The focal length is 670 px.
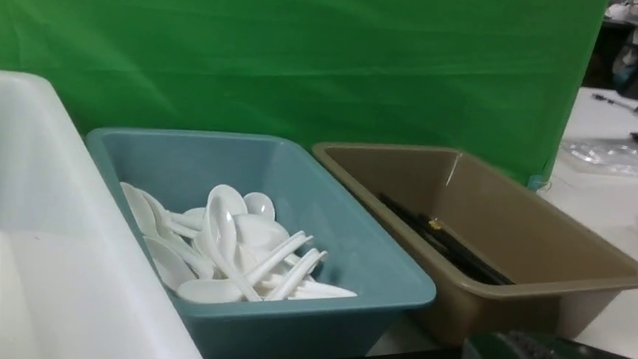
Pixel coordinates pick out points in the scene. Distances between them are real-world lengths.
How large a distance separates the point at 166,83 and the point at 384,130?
10.46 inches

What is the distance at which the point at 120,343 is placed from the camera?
319 millimetres

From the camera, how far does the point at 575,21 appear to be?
2.687ft

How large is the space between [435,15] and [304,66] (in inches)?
6.06

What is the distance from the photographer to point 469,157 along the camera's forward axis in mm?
807

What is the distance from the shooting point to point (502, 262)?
756 mm

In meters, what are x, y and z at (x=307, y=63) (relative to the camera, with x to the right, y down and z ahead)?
(-0.013, -0.119, 0.692)

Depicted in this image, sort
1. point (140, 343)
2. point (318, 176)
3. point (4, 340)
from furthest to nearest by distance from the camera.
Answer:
point (318, 176), point (4, 340), point (140, 343)

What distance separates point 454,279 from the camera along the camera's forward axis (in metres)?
0.541

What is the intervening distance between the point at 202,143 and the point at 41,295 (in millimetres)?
256

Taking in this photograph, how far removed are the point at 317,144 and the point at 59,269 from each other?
365 millimetres

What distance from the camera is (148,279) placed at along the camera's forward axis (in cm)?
33.6

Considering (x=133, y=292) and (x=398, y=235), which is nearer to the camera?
(x=133, y=292)

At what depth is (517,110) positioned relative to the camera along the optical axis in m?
0.854

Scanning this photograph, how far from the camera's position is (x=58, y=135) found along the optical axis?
1.545ft

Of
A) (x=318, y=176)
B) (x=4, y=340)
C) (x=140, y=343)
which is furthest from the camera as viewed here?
(x=318, y=176)

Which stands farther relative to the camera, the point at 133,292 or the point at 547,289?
the point at 547,289

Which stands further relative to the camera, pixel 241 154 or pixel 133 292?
pixel 241 154

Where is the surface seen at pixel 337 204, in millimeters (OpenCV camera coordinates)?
(17, 23, 619)

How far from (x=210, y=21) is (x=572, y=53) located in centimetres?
45.8

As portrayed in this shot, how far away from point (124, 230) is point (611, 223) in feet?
2.840

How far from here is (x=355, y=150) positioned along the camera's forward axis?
2.477 feet

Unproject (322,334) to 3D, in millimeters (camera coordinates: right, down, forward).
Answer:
(3, 114, 484)
